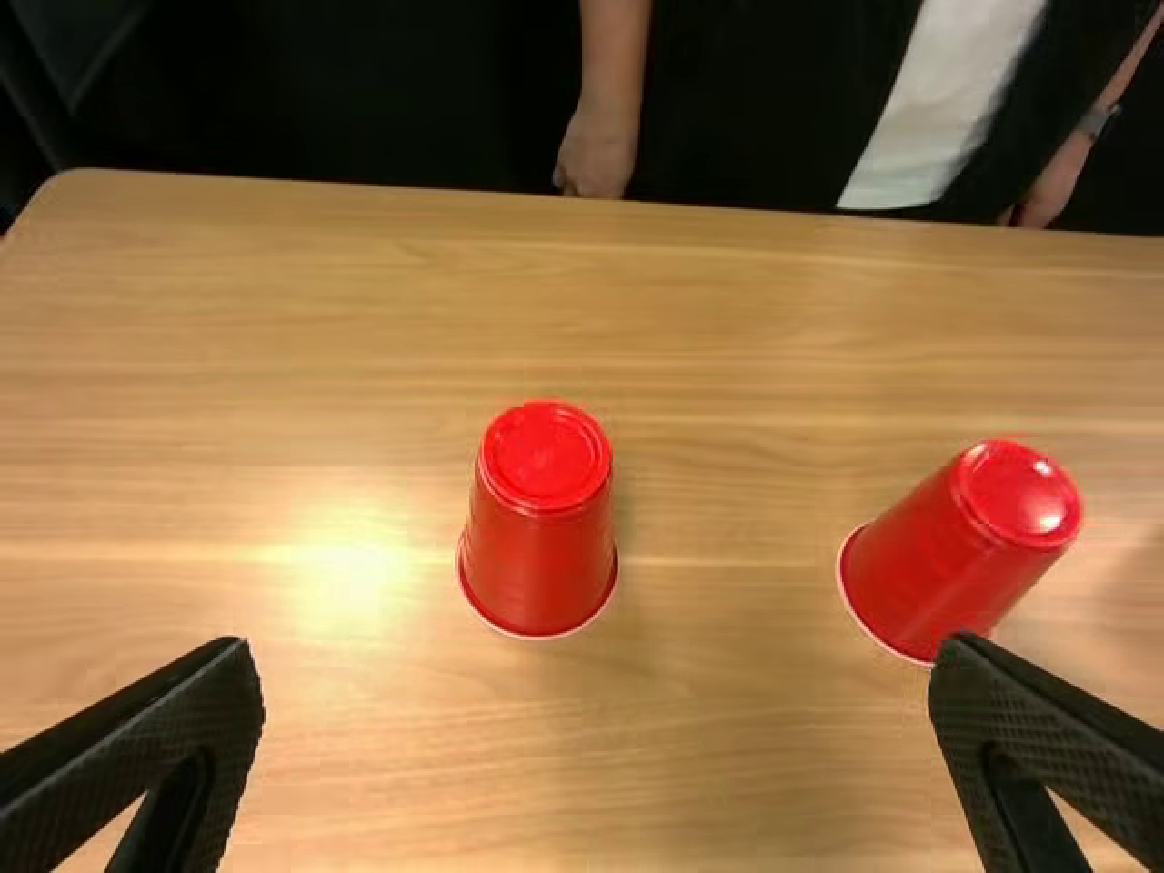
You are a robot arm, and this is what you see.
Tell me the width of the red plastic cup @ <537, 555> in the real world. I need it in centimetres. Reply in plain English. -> I'd say 7.0 cm.
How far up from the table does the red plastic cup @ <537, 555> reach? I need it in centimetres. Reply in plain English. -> It stands 11.2 cm high.
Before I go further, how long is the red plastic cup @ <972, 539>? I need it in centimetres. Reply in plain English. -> My estimate is 13.5 cm.
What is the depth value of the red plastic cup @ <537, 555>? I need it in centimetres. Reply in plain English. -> The red plastic cup @ <537, 555> sits about 33.7 cm away.
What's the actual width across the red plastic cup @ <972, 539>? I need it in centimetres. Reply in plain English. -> Somewhere near 7.7 cm.
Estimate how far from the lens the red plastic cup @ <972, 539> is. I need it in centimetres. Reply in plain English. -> Roughly 34.0 cm from the viewpoint.
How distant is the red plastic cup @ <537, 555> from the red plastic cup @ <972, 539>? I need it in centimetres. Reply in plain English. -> It's about 20.9 cm.
